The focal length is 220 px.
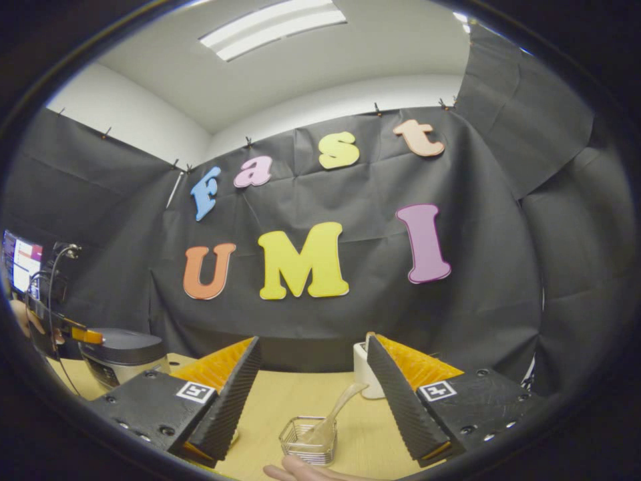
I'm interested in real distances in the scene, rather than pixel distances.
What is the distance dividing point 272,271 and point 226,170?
2.817 feet

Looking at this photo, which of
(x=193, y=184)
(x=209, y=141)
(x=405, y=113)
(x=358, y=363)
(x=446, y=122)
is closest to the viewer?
(x=358, y=363)

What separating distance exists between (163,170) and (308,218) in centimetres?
132.6

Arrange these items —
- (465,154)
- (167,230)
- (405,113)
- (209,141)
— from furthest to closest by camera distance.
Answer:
1. (209,141)
2. (167,230)
3. (405,113)
4. (465,154)

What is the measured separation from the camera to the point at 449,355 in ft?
1.83

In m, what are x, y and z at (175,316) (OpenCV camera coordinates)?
(-0.727, 0.420, 0.865)

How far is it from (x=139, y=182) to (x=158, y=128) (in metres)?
1.40

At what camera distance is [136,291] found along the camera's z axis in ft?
2.88

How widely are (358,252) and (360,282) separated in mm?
120

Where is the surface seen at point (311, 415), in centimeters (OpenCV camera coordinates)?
(-1.4, 46.2, 35.6)

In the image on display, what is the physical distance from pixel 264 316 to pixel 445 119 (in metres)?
1.36

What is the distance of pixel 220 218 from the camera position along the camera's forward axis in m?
1.08

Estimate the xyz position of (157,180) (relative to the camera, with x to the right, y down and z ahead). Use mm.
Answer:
(-1163, -536, 1211)

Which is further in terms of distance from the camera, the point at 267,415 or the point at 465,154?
the point at 465,154

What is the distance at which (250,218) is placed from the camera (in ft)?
3.25

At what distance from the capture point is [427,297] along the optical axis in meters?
0.64

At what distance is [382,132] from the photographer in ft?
3.04

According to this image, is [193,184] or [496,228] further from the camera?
[193,184]

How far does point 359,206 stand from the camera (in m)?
0.82

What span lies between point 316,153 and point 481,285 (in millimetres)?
946

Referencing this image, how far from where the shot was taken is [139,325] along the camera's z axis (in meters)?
0.82

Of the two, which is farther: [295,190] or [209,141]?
[209,141]

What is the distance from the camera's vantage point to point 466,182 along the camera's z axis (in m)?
0.69
